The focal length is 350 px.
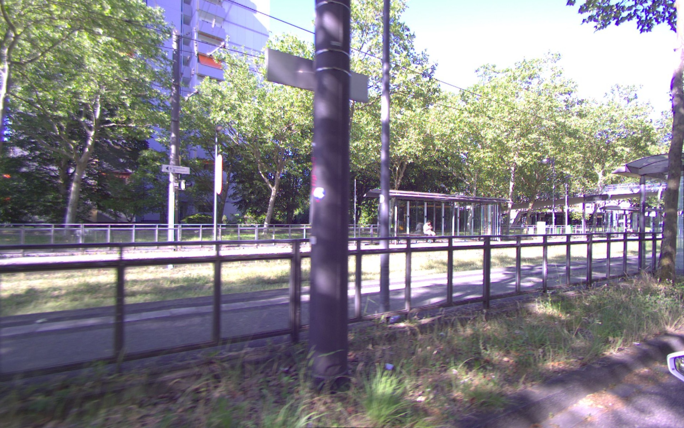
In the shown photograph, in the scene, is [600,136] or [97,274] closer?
[97,274]

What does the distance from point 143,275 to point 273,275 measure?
314 cm

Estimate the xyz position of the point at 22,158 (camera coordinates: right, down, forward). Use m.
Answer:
(-28.11, -4.84, 30.64)

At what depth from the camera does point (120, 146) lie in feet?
119

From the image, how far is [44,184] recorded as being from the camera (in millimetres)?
28081

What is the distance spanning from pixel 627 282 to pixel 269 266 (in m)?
8.13

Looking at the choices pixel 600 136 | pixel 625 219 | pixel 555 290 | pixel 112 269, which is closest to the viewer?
pixel 555 290

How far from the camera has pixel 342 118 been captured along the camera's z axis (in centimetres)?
273

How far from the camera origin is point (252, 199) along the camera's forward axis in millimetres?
36505

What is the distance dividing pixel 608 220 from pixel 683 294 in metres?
30.8

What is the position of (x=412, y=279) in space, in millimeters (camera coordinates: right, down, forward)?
(1255, 1117, 6460)

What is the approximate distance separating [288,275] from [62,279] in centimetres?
492

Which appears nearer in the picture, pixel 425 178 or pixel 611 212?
pixel 611 212

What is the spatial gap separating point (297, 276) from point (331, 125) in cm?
635

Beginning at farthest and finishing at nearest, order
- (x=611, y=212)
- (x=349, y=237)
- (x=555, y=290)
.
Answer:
(x=611, y=212)
(x=555, y=290)
(x=349, y=237)

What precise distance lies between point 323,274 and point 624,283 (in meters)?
6.14

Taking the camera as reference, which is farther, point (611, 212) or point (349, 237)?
point (611, 212)

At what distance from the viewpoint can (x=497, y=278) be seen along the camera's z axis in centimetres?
681

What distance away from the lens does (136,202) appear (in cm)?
3260

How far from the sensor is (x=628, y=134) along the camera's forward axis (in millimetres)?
26411

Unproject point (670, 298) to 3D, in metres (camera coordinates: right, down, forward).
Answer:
(5.10, 1.23, 5.48)

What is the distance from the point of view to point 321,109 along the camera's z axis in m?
2.70

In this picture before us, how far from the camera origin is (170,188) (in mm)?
31322
